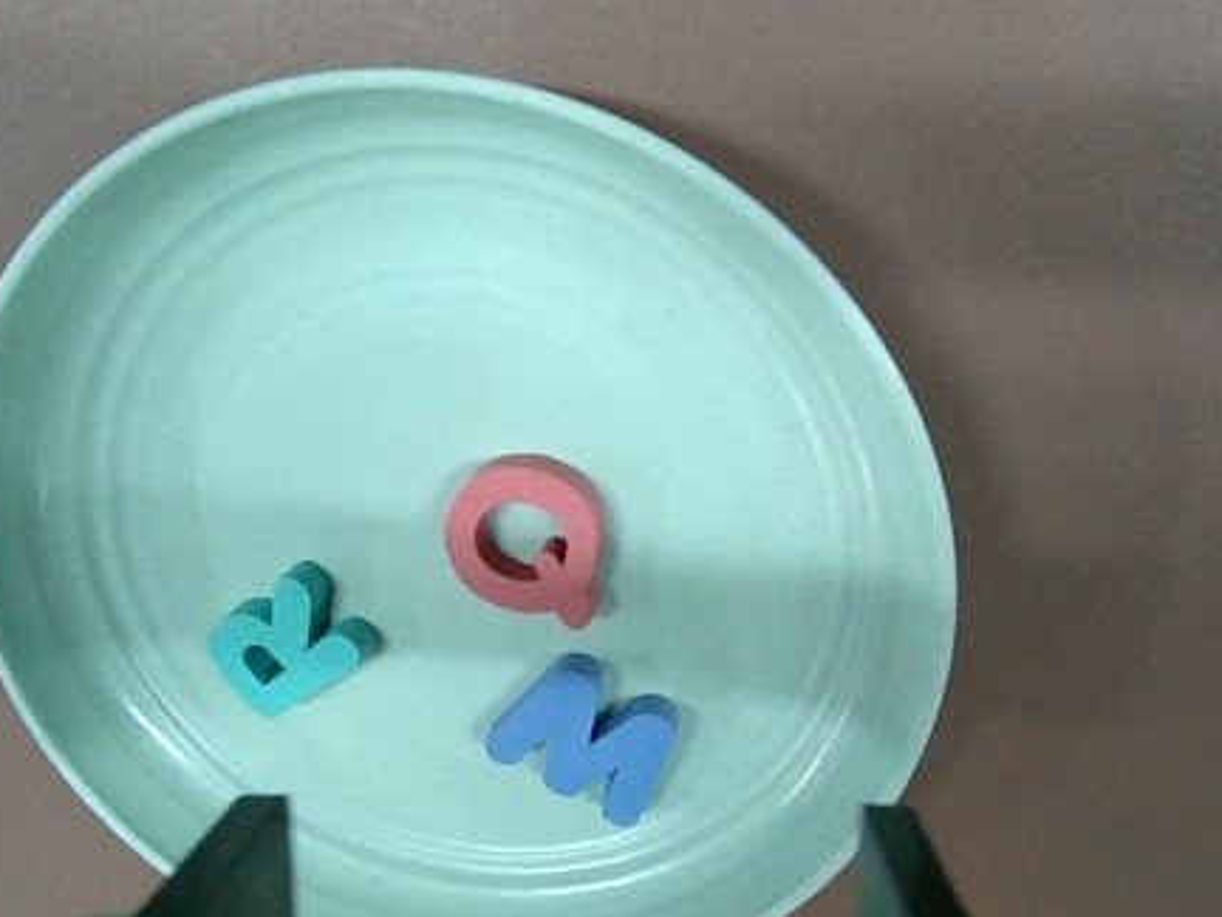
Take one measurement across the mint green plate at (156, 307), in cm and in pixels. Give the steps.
Real size ≈ 19.5 cm
Edges: (6, 269), (904, 790)
Size in pixels = √((904 − 6)² + (790 − 269)²) = 1038 px
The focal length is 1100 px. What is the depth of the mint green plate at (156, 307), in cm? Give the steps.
Depth = focal length × real size ÷ size in pixels = 1100 × 19.5 ÷ 1038 = 20.7 cm
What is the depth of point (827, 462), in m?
0.213
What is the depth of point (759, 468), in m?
0.220
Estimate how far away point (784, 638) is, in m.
0.232
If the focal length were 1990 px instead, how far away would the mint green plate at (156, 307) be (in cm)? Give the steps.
Depth = focal length × real size ÷ size in pixels = 1990 × 19.5 ÷ 1038 = 37.4 cm
